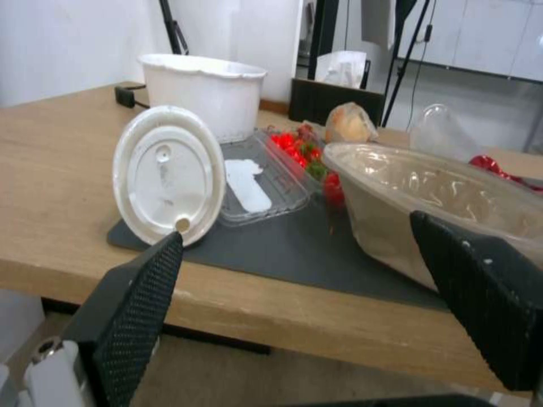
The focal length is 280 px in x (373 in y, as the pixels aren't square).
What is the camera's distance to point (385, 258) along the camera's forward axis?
24.9 centimetres

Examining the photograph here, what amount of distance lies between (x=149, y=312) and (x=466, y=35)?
2.755m

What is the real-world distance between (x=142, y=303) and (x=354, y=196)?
7.54 inches

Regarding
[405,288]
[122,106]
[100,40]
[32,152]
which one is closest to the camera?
[405,288]

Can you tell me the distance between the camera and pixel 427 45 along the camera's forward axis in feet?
7.112

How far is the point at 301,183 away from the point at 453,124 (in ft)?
1.082

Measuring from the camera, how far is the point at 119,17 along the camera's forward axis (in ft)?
2.368

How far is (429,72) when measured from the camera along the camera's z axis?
2538mm

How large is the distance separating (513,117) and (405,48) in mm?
1327

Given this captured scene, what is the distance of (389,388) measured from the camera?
1035 millimetres

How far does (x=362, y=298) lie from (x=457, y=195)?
0.457ft

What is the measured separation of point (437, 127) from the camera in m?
0.480

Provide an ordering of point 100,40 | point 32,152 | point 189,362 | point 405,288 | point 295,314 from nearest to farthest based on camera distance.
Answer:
1. point 295,314
2. point 405,288
3. point 32,152
4. point 100,40
5. point 189,362

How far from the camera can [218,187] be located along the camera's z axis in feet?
0.736

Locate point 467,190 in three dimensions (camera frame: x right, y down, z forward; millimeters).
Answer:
(193, -14, 271)

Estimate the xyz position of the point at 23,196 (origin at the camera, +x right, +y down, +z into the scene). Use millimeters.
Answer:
(-246, -10, 268)

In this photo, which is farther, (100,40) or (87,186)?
(100,40)

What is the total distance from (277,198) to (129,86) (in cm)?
62.3

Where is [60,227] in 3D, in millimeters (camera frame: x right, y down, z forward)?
(-186, 12, 239)

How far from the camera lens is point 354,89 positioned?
63.8cm

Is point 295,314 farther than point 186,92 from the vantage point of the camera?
No

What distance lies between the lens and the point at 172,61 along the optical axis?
0.526 metres

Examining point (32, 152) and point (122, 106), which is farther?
point (122, 106)
